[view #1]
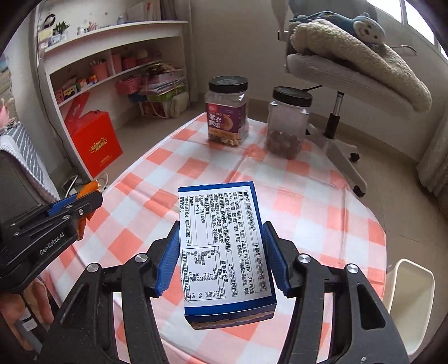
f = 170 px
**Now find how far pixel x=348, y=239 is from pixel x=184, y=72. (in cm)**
Best guess: 142.1 cm.

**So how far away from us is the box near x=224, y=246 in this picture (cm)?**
10.1 cm.

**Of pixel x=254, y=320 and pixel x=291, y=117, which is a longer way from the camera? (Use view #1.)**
Pixel x=291, y=117, by depth.

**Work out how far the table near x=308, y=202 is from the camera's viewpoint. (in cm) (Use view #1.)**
Roughly 31.6 cm.

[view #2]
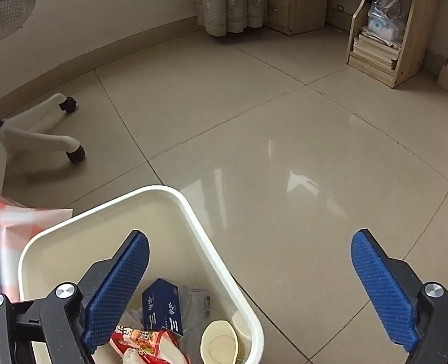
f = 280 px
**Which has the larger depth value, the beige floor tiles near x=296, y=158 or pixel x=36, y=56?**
Pixel x=36, y=56 is further.

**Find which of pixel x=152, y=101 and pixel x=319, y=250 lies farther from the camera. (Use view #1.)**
Pixel x=152, y=101.

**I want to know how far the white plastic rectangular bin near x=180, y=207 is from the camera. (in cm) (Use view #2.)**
Looks like 29.4 cm.

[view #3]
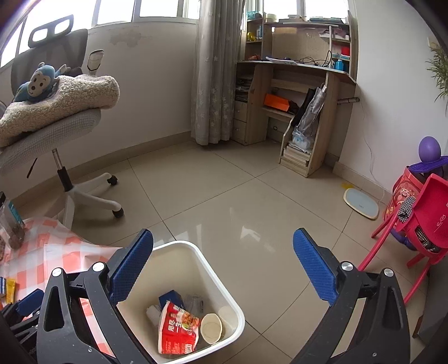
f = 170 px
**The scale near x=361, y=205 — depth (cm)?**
Estimated at 80.0 cm.

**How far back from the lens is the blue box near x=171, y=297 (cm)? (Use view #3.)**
Close to 37.9 cm.

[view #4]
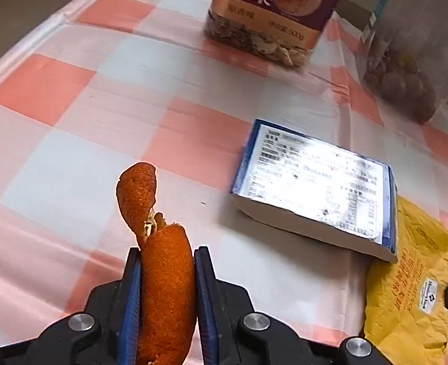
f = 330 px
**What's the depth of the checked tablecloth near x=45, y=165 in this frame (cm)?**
It's 16.0 cm away.

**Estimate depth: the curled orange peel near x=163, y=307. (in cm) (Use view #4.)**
9.7 cm, roughly.

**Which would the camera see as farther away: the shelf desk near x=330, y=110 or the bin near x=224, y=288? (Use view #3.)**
The shelf desk is the farther one.

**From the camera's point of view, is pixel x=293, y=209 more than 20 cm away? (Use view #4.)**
no

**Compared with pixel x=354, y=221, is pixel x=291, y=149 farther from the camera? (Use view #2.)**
yes

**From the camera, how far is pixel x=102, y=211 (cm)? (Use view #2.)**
Roughly 29.5 cm from the viewpoint.

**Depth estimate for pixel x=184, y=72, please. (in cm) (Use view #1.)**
Approximately 113.1 cm.

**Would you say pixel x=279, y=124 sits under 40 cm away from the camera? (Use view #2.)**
no

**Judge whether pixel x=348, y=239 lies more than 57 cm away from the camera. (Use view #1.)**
no

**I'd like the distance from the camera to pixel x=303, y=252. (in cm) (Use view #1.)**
The depth is 24.6 cm.

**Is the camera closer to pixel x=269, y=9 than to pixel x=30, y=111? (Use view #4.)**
no

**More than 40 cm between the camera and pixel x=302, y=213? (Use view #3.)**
yes

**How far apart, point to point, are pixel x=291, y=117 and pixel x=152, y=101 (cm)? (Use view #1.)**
roughly 118.0 cm

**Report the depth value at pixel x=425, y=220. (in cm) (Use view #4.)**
The depth is 19.9 cm.

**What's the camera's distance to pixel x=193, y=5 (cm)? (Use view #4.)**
28.9 cm or so.

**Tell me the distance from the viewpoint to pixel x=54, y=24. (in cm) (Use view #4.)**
Approximately 23.1 cm.

